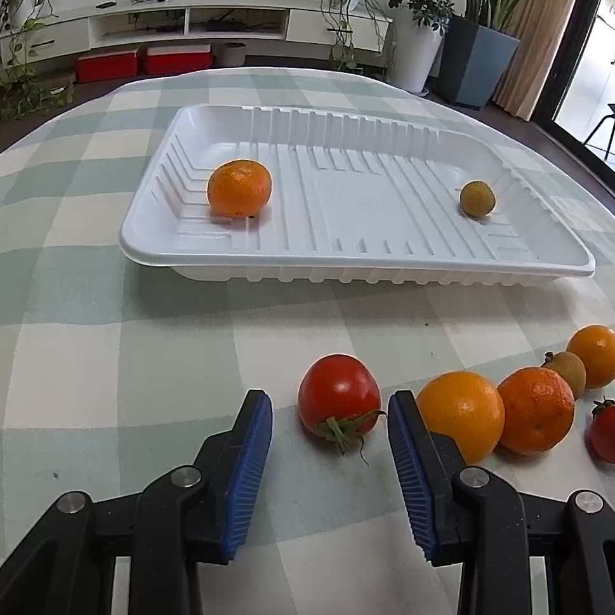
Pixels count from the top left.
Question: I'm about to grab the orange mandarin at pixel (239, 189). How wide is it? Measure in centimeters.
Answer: It's about 3.9 centimeters across.

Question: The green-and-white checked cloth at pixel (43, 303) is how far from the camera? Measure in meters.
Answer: Depth: 0.171 meters.

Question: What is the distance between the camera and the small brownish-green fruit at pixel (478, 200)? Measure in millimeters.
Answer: About 279 millimeters.

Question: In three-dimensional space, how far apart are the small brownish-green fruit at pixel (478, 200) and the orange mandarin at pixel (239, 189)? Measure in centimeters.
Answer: Close to 17.8 centimeters.

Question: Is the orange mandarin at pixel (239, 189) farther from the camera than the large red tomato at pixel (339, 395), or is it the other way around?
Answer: The orange mandarin, I'd say.

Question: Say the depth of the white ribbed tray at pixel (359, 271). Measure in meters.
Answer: Looks like 0.193 meters.

